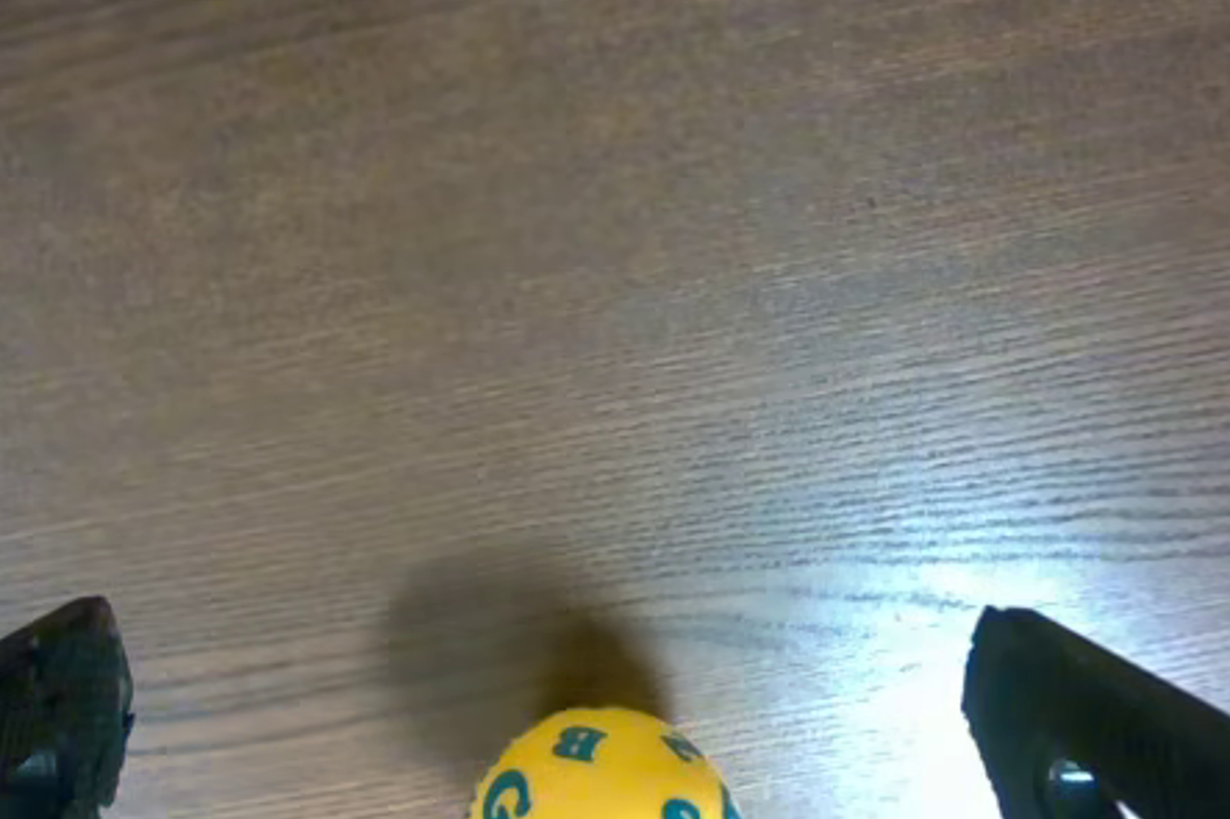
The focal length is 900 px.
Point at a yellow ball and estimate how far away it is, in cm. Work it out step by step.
Pixel: (601, 767)
Edges: (495, 764), (712, 764)
Span in pixels = 712 - 495 = 217 px
True span ≈ 4.9 cm
Distance = focal length * true span / span in pixels = 900 * 4.9 / 217 = 20.3 cm
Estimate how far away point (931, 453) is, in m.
0.225
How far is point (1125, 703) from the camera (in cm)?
7.2
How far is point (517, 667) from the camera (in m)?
0.235
